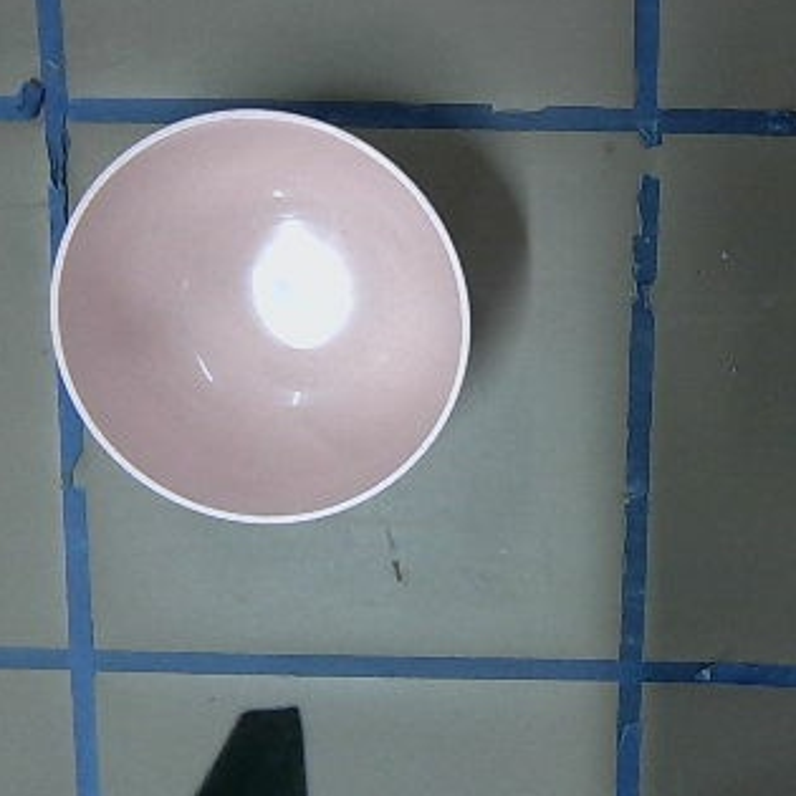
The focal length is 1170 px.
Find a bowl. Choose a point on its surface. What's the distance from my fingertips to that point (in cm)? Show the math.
Where the fingertips would meet: at (653, 734), depth ≈ 16.0 cm
Bowl: at (261, 317), depth ≈ 47.8 cm
Ahead = object depth − fingertip depth = 47.8 − 16.0 = 31.8 cm
Right of the fingertips ≈ -13.7 cm
Down from the fingertips ≈ -5.5 cm
Straight-line distance = √(ahead² + right² + down²) = √(31.8² + (-13.7)² + (-5.5)²) = 35.1 cm
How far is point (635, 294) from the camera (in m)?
0.482
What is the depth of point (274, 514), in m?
0.426
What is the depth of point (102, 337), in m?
0.435
